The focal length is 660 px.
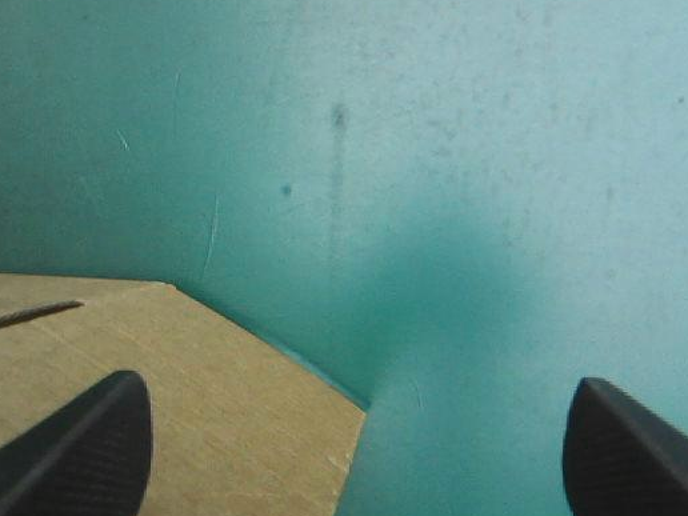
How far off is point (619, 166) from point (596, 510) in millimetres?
176

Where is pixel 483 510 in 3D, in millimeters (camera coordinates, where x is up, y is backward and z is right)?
(-103, -273, 57)

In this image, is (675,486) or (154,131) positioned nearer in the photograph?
(675,486)

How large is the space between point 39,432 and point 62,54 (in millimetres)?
235

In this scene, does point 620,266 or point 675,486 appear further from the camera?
point 620,266

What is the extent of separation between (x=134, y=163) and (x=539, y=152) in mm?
169

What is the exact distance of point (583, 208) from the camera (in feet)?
0.84

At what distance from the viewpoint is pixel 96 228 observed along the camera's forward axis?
0.29 metres

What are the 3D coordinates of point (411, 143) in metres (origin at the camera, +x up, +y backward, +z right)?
(0.047, -0.266, 0.027)

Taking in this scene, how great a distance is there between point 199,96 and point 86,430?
20.6 centimetres

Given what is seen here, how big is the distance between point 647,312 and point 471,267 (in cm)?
6.9

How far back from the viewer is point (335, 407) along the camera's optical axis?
0.839 feet

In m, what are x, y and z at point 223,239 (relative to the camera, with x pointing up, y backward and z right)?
(0.008, -0.282, -0.052)

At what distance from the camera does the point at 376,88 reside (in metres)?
0.27

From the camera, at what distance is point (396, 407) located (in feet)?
0.90

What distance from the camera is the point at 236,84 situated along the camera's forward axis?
0.904 feet

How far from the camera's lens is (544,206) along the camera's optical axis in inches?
10.21

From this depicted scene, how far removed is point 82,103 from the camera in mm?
286

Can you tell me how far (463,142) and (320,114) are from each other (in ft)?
0.20

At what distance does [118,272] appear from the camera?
0.951ft
